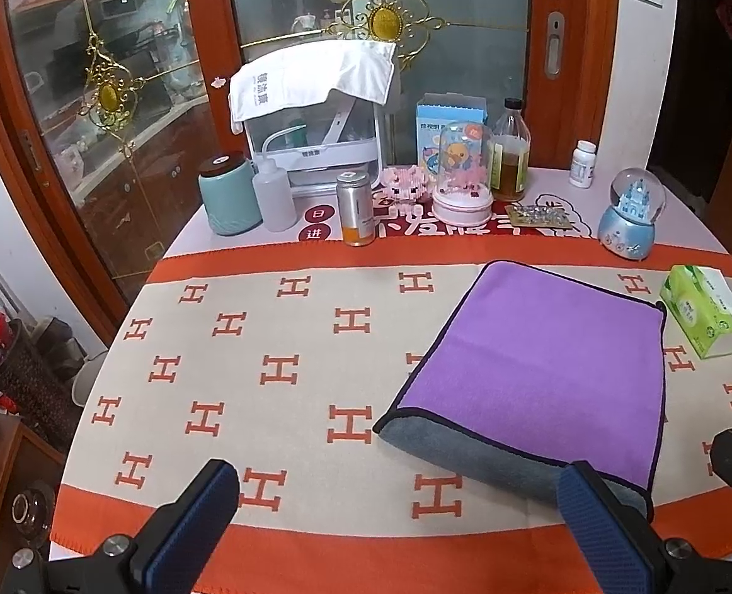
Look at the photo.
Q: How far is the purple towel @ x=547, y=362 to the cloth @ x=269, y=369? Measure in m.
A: 0.330 m
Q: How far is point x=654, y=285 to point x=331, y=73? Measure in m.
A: 0.626 m
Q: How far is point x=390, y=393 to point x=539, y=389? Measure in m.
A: 0.166 m
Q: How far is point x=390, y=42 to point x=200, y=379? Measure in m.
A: 0.718 m
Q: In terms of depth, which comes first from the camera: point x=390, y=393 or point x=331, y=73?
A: point x=390, y=393
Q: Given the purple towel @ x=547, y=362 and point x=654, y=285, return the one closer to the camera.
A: the purple towel @ x=547, y=362
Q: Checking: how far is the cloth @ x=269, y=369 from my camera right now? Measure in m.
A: 0.453 m
